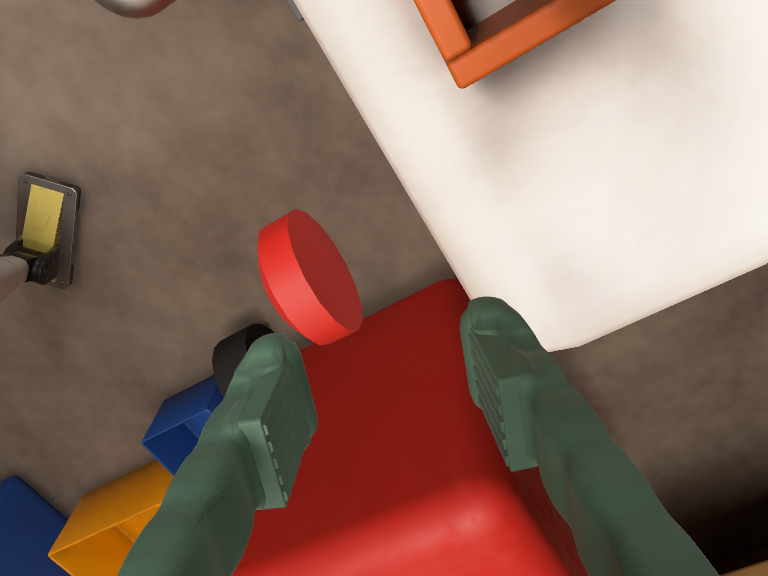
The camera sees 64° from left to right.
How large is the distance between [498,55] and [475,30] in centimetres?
3.2

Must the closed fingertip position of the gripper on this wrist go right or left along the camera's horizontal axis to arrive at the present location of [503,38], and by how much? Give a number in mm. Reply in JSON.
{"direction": "right", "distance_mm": 37}

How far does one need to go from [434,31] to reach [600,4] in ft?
0.167

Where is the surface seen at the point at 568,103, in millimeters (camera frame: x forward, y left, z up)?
(244, -74, 74)

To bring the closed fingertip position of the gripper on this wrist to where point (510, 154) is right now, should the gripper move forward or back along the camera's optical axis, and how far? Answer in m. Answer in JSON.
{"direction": "forward", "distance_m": 0.078}

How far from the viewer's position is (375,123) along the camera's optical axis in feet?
0.876

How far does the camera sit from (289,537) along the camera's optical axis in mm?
774

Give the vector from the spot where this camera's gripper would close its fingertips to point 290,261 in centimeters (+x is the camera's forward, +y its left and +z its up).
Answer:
(6.7, 3.8, 3.4)

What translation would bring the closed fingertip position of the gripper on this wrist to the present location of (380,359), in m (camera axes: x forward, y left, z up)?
(0.838, 0.007, -0.095)

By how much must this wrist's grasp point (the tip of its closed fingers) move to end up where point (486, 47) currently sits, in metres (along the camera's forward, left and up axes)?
(0.017, -0.032, 0.099)

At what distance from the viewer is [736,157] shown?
0.253m

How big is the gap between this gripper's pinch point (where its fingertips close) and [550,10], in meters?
0.120

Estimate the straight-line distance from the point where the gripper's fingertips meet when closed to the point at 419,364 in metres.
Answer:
0.771

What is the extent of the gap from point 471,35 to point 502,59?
0.027 meters

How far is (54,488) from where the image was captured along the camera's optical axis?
1.526 meters

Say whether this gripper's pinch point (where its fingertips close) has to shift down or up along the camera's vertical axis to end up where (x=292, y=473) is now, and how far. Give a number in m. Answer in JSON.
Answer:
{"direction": "down", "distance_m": 0.023}

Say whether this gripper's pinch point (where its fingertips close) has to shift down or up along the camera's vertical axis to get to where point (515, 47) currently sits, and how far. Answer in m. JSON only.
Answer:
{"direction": "up", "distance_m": 0.099}

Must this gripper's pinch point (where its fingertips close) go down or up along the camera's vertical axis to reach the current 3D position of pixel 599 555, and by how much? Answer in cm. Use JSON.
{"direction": "down", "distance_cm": 2.0}

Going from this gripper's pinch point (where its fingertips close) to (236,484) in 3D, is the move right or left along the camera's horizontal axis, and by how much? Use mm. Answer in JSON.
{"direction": "left", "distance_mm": 32}

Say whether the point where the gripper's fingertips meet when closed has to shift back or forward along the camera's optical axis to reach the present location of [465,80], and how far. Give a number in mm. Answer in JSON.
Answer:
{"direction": "forward", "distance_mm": 22}
